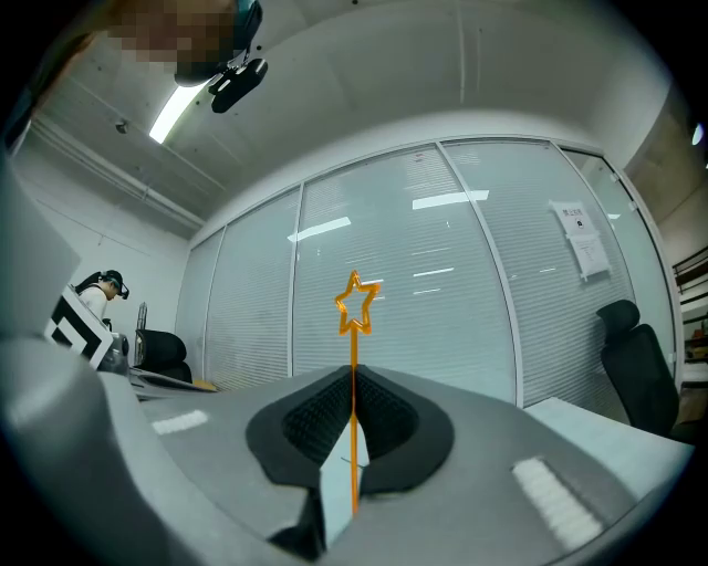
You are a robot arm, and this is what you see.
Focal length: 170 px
Measured from the camera, the orange star stick near (356, 302) is 83.0 cm away.
The estimated depth of the spot at (318, 245) from the camera is 103.4 cm.
The spot at (318, 245) lies at a distance from the orange star stick near (356, 302) of about 45.8 cm.
The scene depth at the spot at (332, 140) is 139.4 cm.
Given the spot at (266, 328) and the spot at (248, 248), the farther one from the lens is the spot at (248, 248).
The depth of the spot at (374, 222) minus the depth of the spot at (408, 307) comes out to 19.6 cm.
